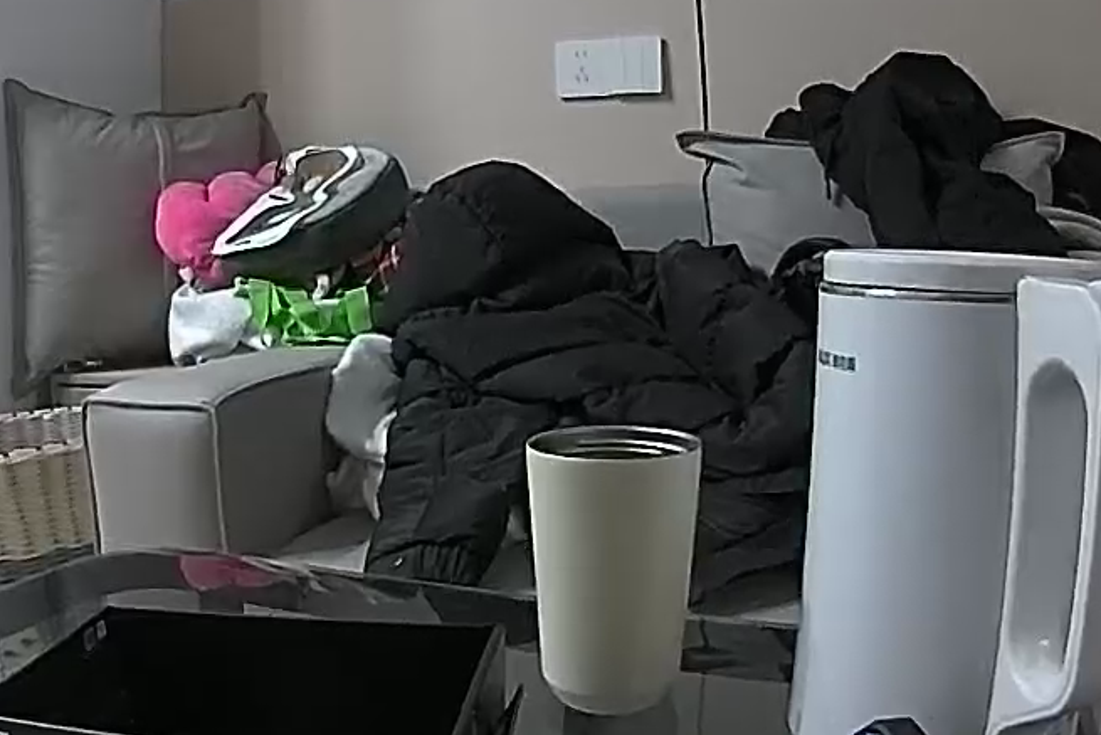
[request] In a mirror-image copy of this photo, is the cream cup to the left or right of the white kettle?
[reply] right
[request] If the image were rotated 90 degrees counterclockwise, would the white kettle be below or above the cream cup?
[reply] above
